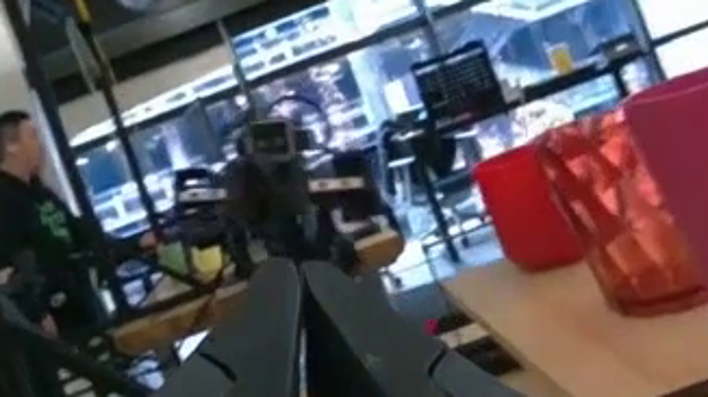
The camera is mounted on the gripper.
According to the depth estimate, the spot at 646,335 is 41.5 centimetres from the camera.
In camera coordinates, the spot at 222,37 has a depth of 469.3 centimetres.
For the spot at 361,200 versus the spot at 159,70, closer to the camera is the spot at 361,200.
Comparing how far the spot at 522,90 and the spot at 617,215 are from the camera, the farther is the spot at 522,90.
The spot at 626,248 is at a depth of 43.2 centimetres.
